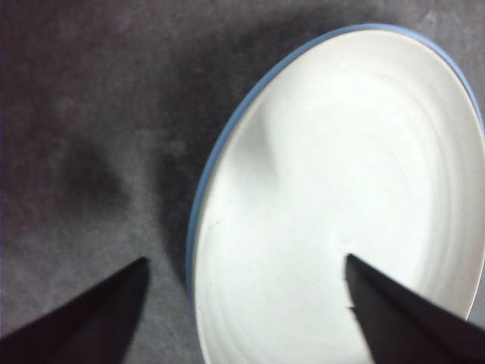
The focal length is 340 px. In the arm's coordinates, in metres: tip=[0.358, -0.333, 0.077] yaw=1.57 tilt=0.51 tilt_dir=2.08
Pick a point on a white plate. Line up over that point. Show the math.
White plate: pixel (356, 174)
Going straight down, the gripper lands at: (213, 238)
Error right in the picture ≈ 0.087 m
Error up in the picture ≈ 0.025 m
Picture right, in the arm's axes = (cos(yaw), sin(yaw)) = (cos(1.57), sin(1.57)) = (0.001, 1.000)
Picture up, in the arm's axes = (-sin(yaw), cos(yaw)) = (-1.000, 0.001)
Move = error right × picture right + error up × picture up = 0.087 × (0.001, 1.000) + 0.025 × (-1.000, 0.001) = (-0.025, 0.087) m
Goal = tip + move = (0.358, -0.333) + (-0.025, 0.087) = (0.333, -0.246) m
Length of the move = √((-0.025)² + 0.087²) = 0.091 m
Lined up already (within 0.02 m)? 0.091 ≥ 0.02, so no
